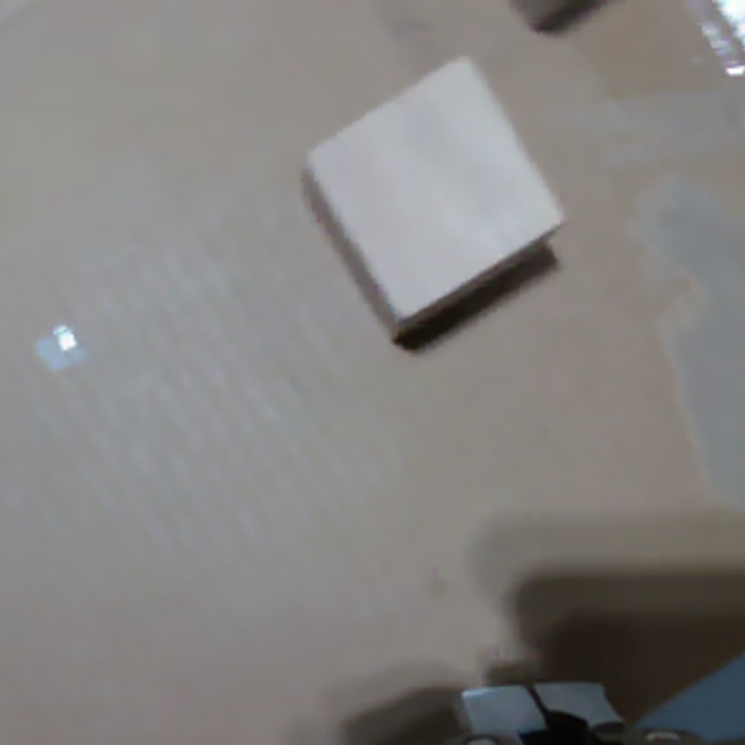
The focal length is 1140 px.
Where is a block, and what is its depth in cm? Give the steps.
Position in the image: (432, 193)
Edges: (376, 110), (487, 283)
Size in the image = sqrt((487 - 376)**2 + (283 - 110)**2) = 206 px
True size ~ 5.2 cm
Distance = focal length * true size / size in the image = 1140 * 5.2 / 206 = 28.8 cm
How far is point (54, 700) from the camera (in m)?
0.339
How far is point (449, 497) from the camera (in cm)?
33.8
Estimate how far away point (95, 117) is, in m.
0.341
